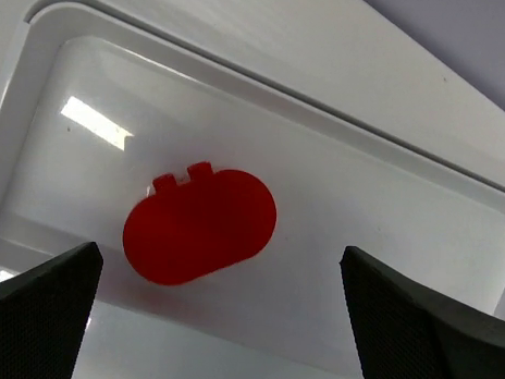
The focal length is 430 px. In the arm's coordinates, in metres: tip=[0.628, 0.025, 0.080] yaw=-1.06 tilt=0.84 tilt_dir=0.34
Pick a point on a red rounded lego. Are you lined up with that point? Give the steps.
Red rounded lego: at (199, 224)
Going straight down, the gripper lands at: (211, 242)
Offset right in the picture ~ -0.005 m
Offset up in the picture ~ 0.007 m
Picture right, in the arm's axes = (cos(yaw), sin(yaw)) = (cos(-1.06), sin(-1.06)) = (0.489, -0.872)
Picture up, in the arm's axes = (-sin(yaw), cos(yaw)) = (0.872, 0.489)
Move = offset right * picture right + offset up * picture up = -0.005 * (0.489, -0.872) + 0.007 * (0.872, 0.489) = (0.004, 0.008) m
Goal = tip + move = (0.628, 0.025) + (0.004, 0.008) = (0.632, 0.033) m
Length of the move = sqrt(0.004**2 + 0.008**2) = 0.009 m
Lined up (within 0.02 m)? 0.009 < 0.02, so yes
